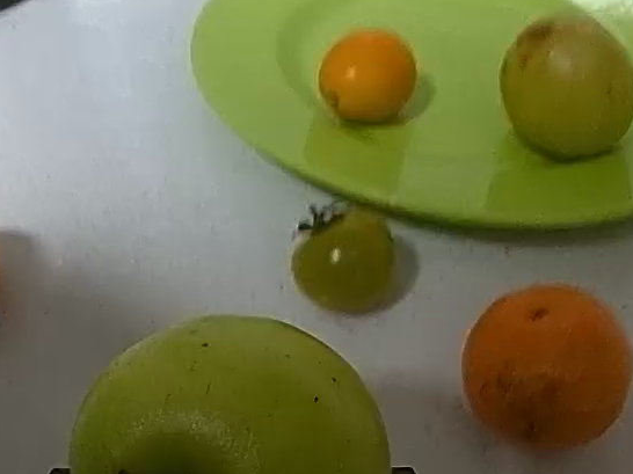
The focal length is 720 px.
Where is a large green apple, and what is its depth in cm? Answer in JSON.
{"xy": [230, 449], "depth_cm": 9.1}
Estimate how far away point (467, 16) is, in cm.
30.0
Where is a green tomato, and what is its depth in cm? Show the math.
Location: (346, 245)
Edges: (340, 311), (346, 207)
Size in the image = √((346 - 340)² + (311 - 207)²) = 104 px
Real size ≈ 2.9 cm
Depth = focal length × real size / size in the image = 720 × 2.9 / 104 = 20.1 cm
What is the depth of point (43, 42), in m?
0.33
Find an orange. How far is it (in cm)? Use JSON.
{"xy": [545, 361], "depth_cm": 14.7}
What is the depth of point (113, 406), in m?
0.10
